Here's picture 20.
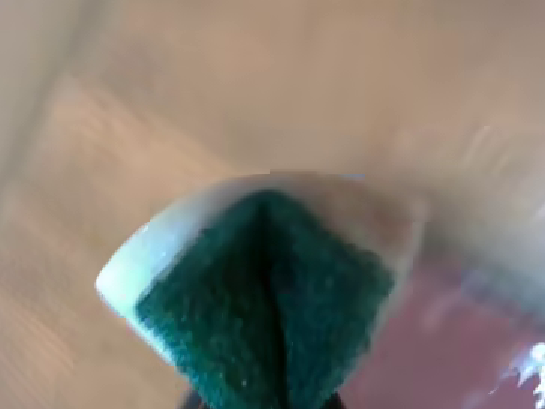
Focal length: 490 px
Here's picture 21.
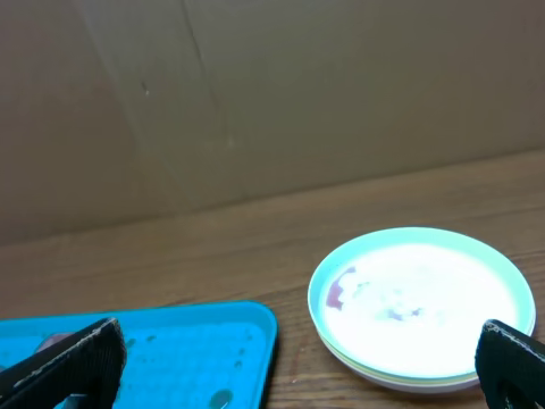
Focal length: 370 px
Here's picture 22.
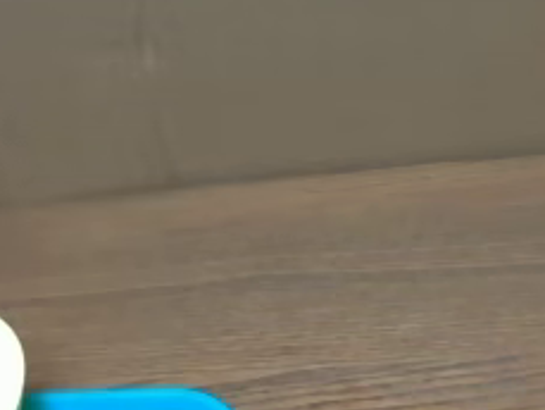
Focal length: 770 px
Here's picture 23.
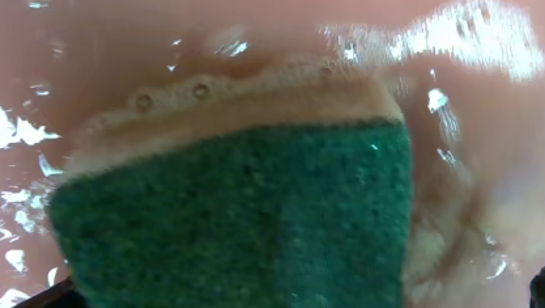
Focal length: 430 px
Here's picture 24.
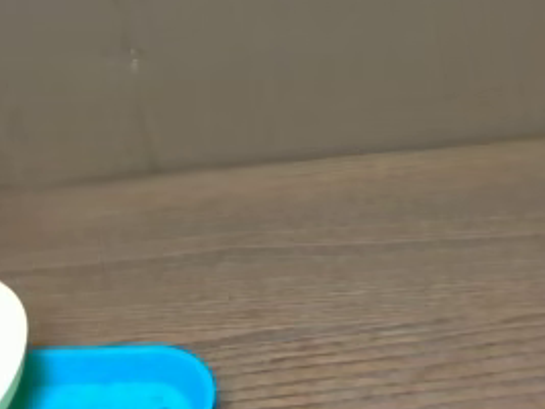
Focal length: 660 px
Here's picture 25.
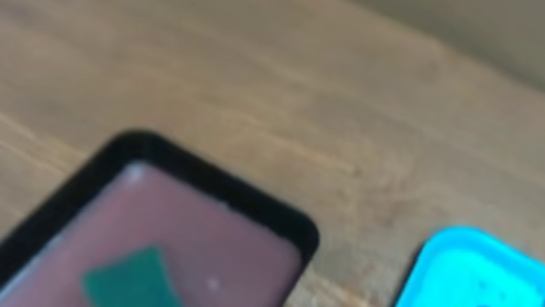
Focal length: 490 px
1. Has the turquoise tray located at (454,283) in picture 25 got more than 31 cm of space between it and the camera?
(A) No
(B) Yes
(B) Yes
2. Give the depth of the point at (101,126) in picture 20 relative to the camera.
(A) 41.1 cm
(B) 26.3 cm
(A) 41.1 cm
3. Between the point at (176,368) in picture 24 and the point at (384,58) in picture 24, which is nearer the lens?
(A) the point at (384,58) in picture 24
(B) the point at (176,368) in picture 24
(B) the point at (176,368) in picture 24
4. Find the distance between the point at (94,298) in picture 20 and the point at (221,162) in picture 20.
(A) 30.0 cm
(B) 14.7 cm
(B) 14.7 cm
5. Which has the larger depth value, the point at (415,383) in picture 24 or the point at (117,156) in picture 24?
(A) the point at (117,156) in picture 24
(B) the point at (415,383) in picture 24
(A) the point at (117,156) in picture 24
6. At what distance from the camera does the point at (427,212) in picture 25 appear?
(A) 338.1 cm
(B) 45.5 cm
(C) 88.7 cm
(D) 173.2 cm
(B) 45.5 cm
